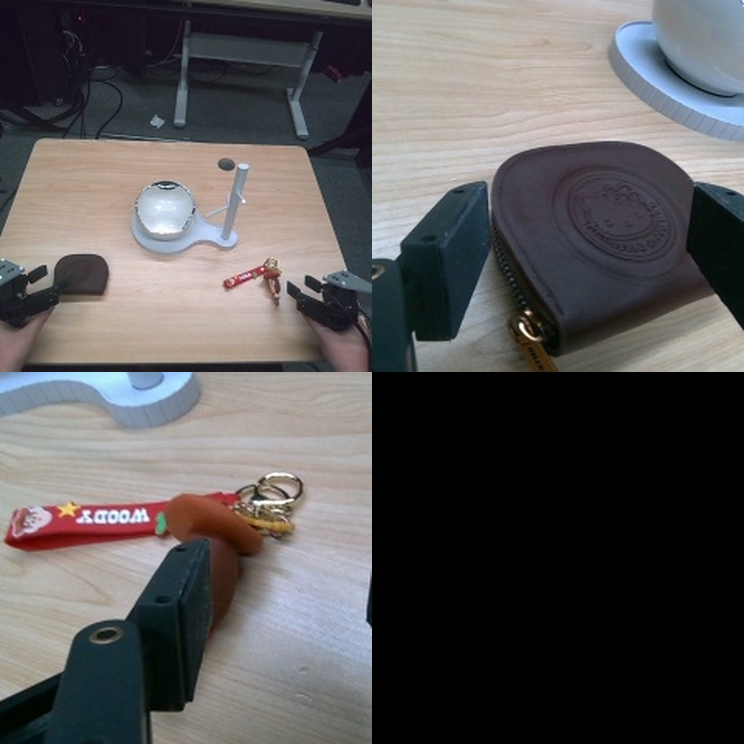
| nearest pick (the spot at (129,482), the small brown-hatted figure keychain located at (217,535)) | The small brown-hatted figure keychain located at (217,535) |
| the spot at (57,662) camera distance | 0.161 meters |
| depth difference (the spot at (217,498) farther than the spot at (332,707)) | 0.062 meters |
